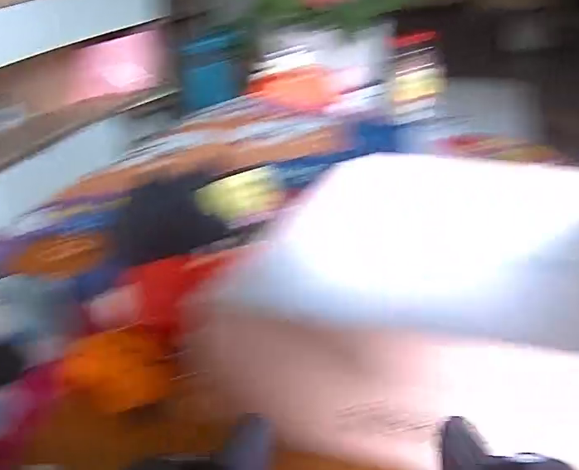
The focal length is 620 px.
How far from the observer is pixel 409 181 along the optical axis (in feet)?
1.307

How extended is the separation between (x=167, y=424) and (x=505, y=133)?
939mm

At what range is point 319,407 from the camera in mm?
258

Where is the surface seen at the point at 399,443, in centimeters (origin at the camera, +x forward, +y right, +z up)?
(24.8, 4.6, -8.8)

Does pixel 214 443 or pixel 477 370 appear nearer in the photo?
pixel 477 370

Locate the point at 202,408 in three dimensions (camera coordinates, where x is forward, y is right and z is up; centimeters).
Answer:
(29.9, -4.4, -8.6)

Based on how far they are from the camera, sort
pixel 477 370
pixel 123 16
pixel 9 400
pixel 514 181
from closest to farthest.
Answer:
pixel 477 370
pixel 9 400
pixel 514 181
pixel 123 16

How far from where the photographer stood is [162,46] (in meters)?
2.710

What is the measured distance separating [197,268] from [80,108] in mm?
2317

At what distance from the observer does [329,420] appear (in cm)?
25.8

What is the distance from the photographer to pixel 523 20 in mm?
4020

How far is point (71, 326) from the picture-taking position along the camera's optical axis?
0.372 metres

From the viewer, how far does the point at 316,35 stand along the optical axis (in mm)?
1293

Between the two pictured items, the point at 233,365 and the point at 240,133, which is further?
the point at 240,133

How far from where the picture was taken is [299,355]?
0.831ft

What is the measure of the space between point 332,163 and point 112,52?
2.197 metres

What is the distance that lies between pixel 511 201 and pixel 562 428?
0.597 feet

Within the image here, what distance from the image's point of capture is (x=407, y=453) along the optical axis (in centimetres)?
24.9

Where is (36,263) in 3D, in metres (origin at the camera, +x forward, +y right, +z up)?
(0.479, -0.209, -0.020)

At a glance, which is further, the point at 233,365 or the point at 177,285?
the point at 177,285

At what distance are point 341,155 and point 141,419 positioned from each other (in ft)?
1.197

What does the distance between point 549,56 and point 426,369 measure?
425.6cm

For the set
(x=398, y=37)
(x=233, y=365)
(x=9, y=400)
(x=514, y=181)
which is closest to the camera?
(x=233, y=365)
